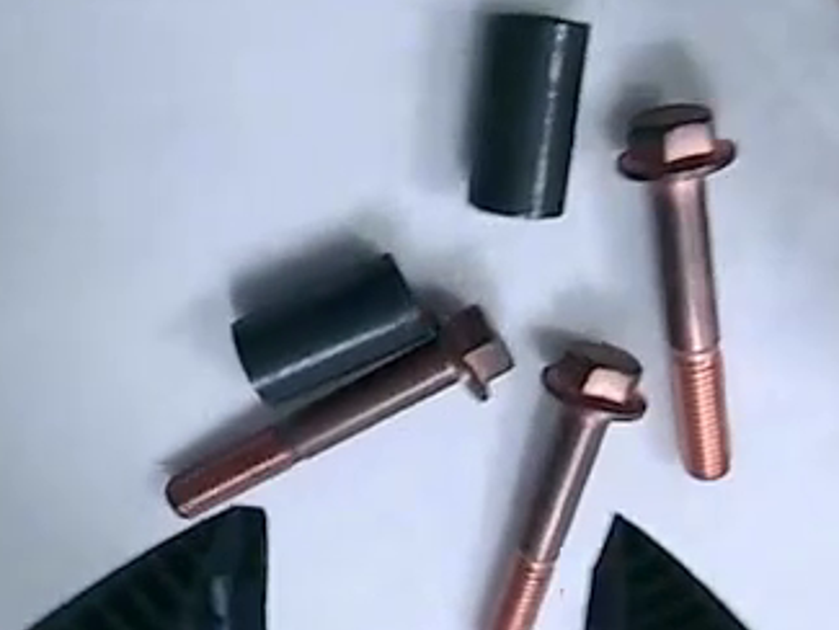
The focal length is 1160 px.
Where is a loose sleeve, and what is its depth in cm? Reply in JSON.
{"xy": [530, 112], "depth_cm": 19.2}
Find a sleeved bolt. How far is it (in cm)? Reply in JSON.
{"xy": [329, 383], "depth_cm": 21.8}
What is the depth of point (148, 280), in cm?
21.9
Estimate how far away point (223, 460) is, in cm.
22.6
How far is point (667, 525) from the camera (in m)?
0.24
